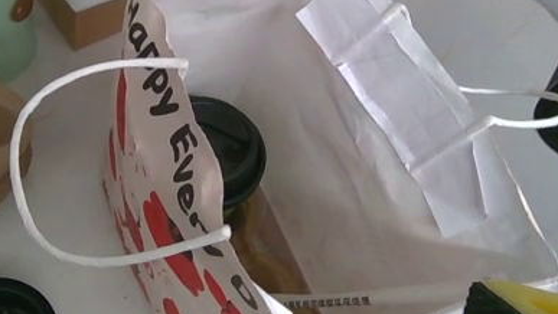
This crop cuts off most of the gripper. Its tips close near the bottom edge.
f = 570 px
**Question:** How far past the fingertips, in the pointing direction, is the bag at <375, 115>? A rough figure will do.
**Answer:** 209 mm

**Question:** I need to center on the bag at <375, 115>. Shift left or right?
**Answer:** right

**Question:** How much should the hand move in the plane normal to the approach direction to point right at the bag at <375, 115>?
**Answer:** right: 92 mm, then down: 71 mm

